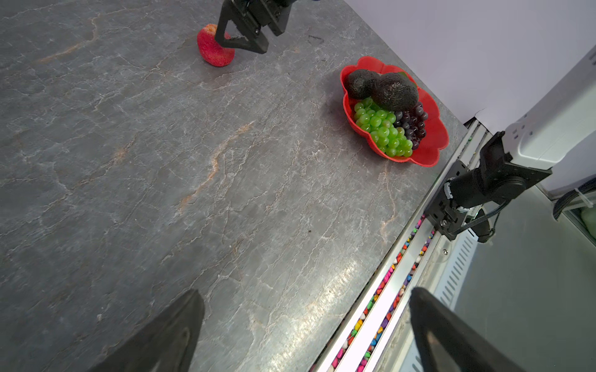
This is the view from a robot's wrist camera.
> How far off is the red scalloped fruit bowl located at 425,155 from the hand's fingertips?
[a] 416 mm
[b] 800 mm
a
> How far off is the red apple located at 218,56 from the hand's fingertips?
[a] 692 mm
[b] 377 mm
b
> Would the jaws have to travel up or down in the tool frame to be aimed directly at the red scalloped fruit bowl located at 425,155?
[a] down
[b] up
a
